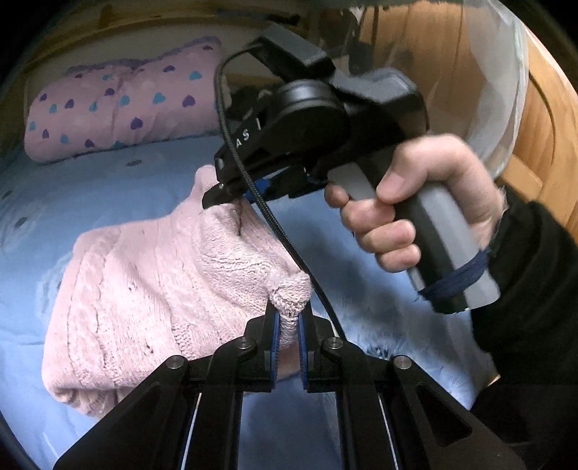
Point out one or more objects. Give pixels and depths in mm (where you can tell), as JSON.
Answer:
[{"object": "pale pink knitted garment", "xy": [144, 289], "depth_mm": 147}, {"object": "blue bedspread", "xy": [72, 188]}]

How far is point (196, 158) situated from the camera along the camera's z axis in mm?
519

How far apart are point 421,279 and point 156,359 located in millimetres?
170

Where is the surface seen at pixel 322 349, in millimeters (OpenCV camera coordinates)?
(12, 40, 75)

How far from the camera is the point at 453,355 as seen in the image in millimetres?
206

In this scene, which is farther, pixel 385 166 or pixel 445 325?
pixel 445 325

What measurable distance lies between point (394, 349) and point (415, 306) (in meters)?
0.087

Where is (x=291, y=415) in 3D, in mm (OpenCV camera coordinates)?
(2, 145, 143)

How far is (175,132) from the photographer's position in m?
0.614

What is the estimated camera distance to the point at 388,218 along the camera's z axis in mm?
119

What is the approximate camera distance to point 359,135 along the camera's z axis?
0.336 feet

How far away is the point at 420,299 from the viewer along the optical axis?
279 millimetres

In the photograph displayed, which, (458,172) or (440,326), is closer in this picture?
(458,172)

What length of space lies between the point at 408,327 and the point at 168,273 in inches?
10.89

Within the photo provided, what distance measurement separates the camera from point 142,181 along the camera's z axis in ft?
1.267

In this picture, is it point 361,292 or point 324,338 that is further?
point 361,292

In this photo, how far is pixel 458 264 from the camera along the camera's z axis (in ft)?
0.314

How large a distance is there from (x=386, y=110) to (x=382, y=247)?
76 millimetres
